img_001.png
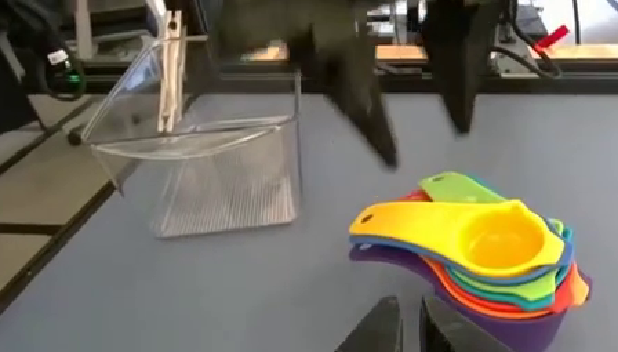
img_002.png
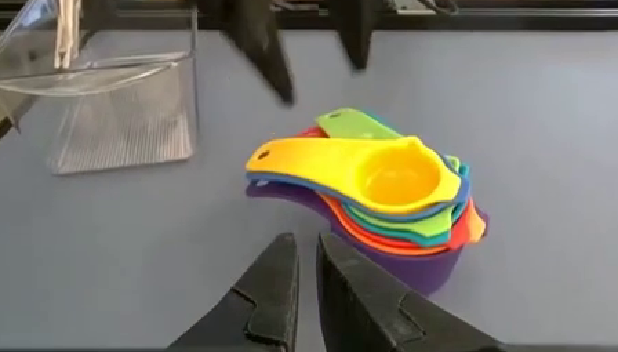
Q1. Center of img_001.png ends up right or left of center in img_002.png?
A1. left

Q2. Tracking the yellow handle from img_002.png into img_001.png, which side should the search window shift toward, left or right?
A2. right

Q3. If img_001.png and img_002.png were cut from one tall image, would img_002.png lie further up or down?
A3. down

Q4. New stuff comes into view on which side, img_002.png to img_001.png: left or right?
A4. left

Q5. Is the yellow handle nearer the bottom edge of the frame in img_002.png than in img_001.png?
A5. no

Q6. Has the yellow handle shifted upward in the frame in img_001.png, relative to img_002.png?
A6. no

